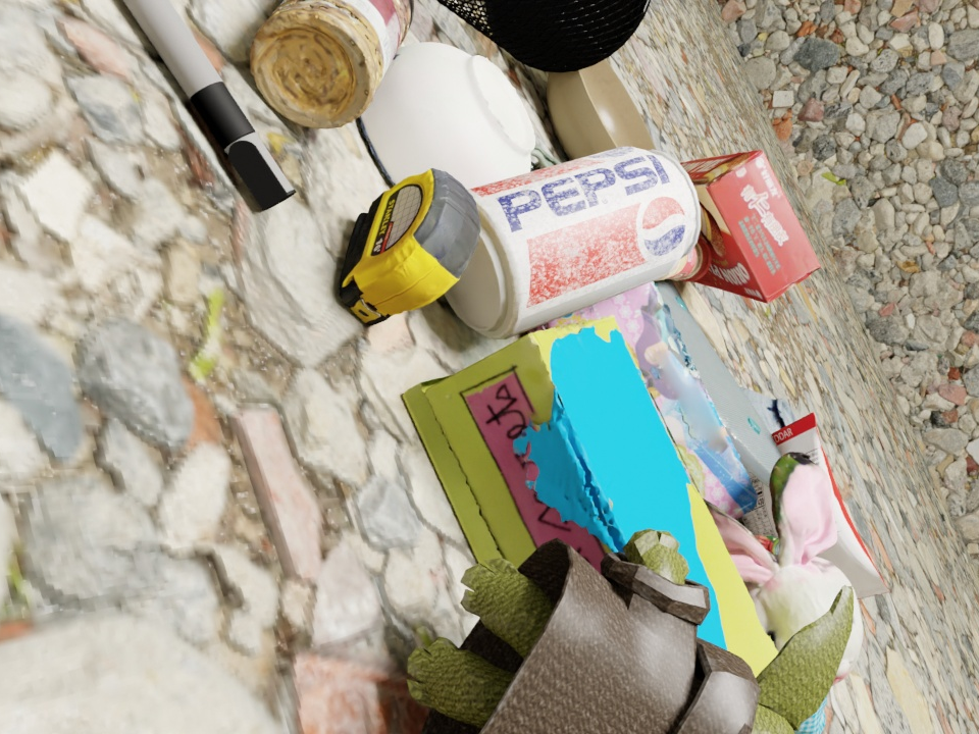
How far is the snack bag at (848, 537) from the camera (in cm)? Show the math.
Edges: (790, 422), (865, 598)
Real span ≈ 15.4 cm
Span in pixels = sqrt((865 - 790)^2 + (598 - 422)^2) = 191 px
Focal length ≈ 940 px
Depth = focal length * real span / span in pixels = 940 * 15.4 / 191 = 75.8 cm
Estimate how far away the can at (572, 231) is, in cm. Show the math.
Edges: (444, 295), (701, 224)
Real span ≈ 14.5 cm
Span in pixels = sqrt((701 - 444)^2 + (295 - 224)^2) = 267 px
Depth = focal length * real span / span in pixels = 940 * 14.5 / 267 = 51.0 cm
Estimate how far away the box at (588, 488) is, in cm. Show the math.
Edges: (583, 323), (755, 672)
Real span ≈ 19.3 cm
Span in pixels = sqrt((755 - 583)^2 + (672 - 323)^2) = 389 px
Depth = focal length * real span / span in pixels = 940 * 19.3 / 389 = 46.6 cm
